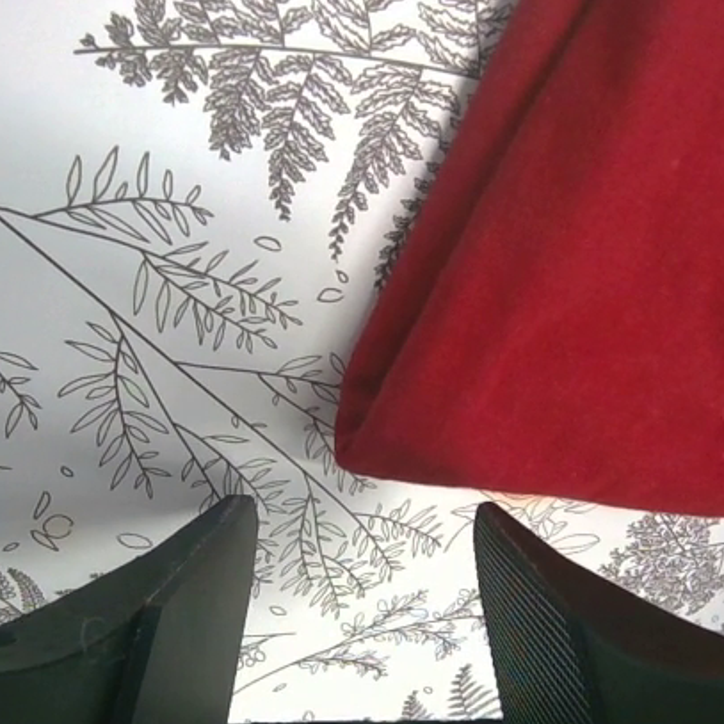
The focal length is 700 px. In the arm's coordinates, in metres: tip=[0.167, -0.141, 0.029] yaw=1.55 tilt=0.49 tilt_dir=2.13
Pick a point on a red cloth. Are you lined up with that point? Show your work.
Red cloth: at (666, 297)
Where the gripper would land: (329, 469)
Offset right in the picture ≈ 0.074 m
Offset up in the picture ≈ 0.037 m
Picture right, in the arm's axes = (cos(yaw), sin(yaw)) = (cos(1.55), sin(1.55)) = (0.021, 1.000)
Picture up, in the arm's axes = (-sin(yaw), cos(yaw)) = (-1.000, 0.021)
Move = offset right · picture right + offset up · picture up = 0.074 · (0.021, 1.000) + 0.037 · (-1.000, 0.021) = (-0.035, 0.075) m
Target = tip + move = (0.167, -0.141) + (-0.035, 0.075) = (0.132, -0.066) m
Distance to move = √((-0.035)² + 0.075²) = 0.083 m
Lined up (within 0.02 m)? 0.083 ≥ 0.02, so no
